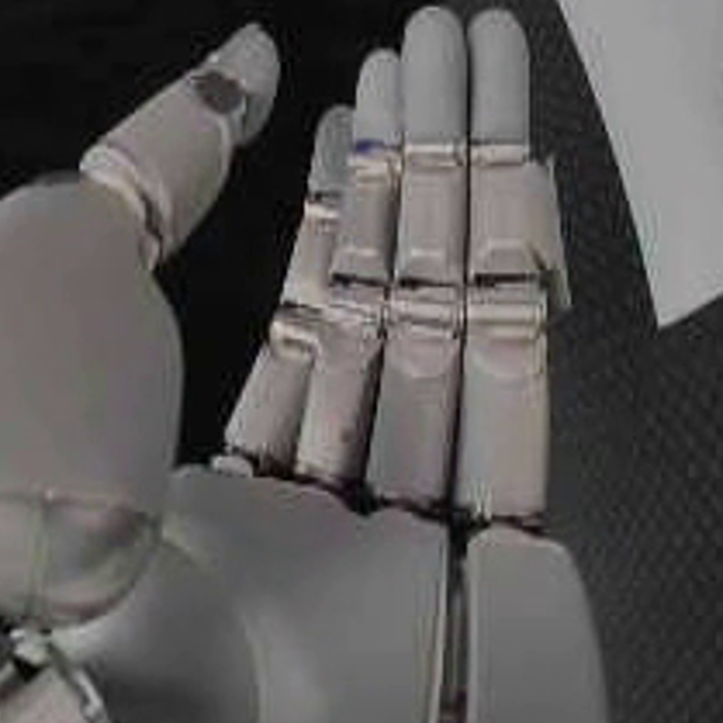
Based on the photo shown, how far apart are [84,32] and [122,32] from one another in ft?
0.269

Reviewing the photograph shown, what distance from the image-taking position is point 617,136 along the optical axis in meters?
0.226

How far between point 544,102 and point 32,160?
2.390ft

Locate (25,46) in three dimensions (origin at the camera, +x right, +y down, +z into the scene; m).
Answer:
(-0.617, -0.460, 0.627)

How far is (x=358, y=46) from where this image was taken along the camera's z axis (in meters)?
0.713

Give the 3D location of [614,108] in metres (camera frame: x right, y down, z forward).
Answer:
(0.140, -0.093, 0.223)

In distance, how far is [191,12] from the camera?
687mm

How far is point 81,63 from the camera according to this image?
0.638 metres

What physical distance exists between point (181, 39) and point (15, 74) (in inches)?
13.12

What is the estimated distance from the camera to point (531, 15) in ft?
0.926

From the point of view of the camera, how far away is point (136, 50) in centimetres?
65.8

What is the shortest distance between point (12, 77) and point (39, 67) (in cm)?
6.0

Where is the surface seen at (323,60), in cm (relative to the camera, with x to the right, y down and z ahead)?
(-4.7, -39.0, 70.3)

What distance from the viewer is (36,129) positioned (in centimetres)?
60.3

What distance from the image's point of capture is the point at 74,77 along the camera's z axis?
2.069ft

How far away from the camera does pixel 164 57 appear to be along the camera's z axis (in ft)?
2.174
